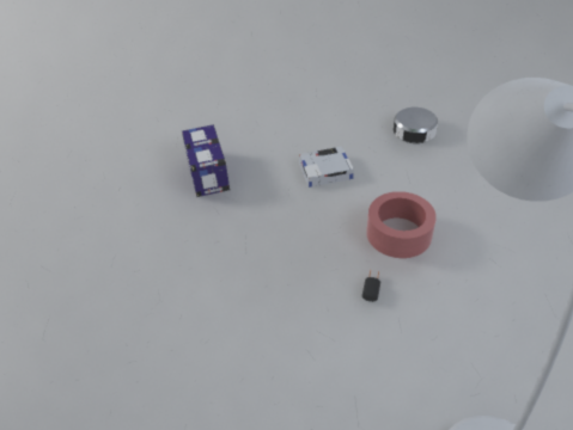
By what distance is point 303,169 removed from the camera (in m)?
1.036

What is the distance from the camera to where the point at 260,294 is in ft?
2.789

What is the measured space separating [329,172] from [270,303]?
0.961 feet

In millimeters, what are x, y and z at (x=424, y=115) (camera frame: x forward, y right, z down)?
(1107, 275, -200)

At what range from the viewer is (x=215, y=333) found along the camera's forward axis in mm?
802

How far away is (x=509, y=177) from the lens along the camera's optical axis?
1.834 ft

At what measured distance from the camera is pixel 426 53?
1.349m

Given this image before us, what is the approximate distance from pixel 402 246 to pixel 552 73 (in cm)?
67.9

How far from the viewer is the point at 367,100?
1.214 meters

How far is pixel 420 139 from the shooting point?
1.086 meters

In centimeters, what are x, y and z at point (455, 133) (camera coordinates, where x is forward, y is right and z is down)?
(111.8, 34.0, -16.5)

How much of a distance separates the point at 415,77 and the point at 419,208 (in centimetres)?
48.0

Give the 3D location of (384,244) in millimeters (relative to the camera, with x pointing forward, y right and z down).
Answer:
(881, 156, 47)

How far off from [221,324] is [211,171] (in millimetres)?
296

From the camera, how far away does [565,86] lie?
49.8 cm

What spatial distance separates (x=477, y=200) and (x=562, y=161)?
460mm

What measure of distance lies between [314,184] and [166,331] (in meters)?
0.385

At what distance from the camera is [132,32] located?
1502mm
